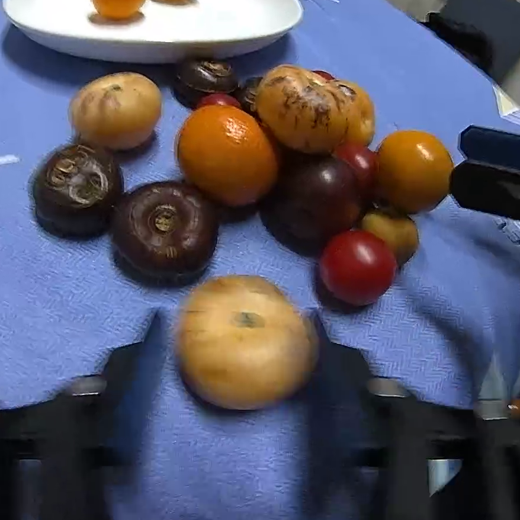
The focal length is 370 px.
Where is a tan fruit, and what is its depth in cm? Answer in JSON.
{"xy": [246, 342], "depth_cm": 9.7}
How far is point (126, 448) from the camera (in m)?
0.07
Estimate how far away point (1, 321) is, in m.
0.11
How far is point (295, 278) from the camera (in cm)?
15.1
